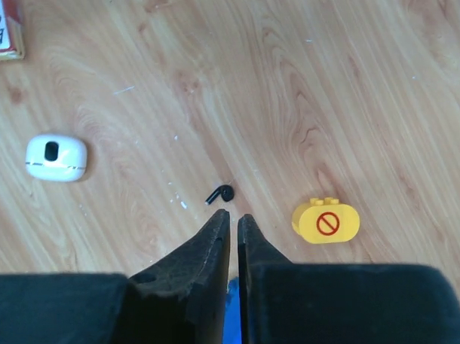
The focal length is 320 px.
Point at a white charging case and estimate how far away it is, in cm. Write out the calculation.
Position in the image: (57, 152)
Endpoints: (54, 180), (58, 135)
Apparent size = sqrt((58 - 54)^2 + (180 - 135)^2) = 45 px
Actual size: about 4.3 cm
Depth = focal length * actual size / apparent size = 320 * 4.3 / 45 = 30.6 cm
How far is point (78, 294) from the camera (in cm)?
3.2
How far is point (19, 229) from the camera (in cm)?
32.5
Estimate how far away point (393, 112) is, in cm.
35.8
